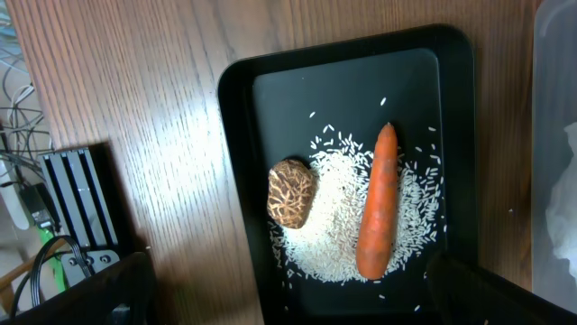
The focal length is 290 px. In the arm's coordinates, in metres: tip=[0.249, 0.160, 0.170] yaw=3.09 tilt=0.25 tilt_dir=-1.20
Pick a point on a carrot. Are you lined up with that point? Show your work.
Carrot: pixel (377, 230)
Spot straight below the gripper: (309, 157)
Error right in the picture ≈ 0.060 m
Error up in the picture ≈ -0.056 m
Picture right, in the arm's axes = (cos(yaw), sin(yaw)) = (cos(3.09), sin(3.09)) = (-0.999, 0.052)
Picture up, in the arm's axes = (-sin(yaw), cos(yaw)) = (-0.052, -0.999)
Move = error right · picture right + error up · picture up = 0.060 · (-0.999, 0.052) + (-0.056) · (-0.052, -0.999) = (-0.057, 0.059) m
Target = tip + move = (0.249, 0.160) + (-0.057, 0.059) = (0.192, 0.219) m
Length of the move = √((-0.057)² + 0.059²) = 0.082 m
Lined up (within 0.02 m)? 0.082 ≥ 0.02, so no
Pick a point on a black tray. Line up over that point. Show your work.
Black tray: pixel (409, 66)
Spot straight below the gripper: (309, 157)
Error right in the picture ≈ 0.079 m
Error up in the picture ≈ 0.079 m
Picture right, in the arm's axes = (cos(yaw), sin(yaw)) = (cos(3.09), sin(3.09)) = (-0.999, 0.052)
Picture up, in the arm's axes = (-sin(yaw), cos(yaw)) = (-0.052, -0.999)
Move = error right · picture right + error up · picture up = 0.079 · (-0.999, 0.052) + 0.079 · (-0.052, -0.999) = (-0.083, -0.075) m
Target = tip + move = (0.249, 0.160) + (-0.083, -0.075) = (0.166, 0.085) m
Length of the move = √((-0.083)² + (-0.075)²) = 0.112 m
Lined up to begin with (within 0.02 m)? 0.112 ≥ 0.02, so no
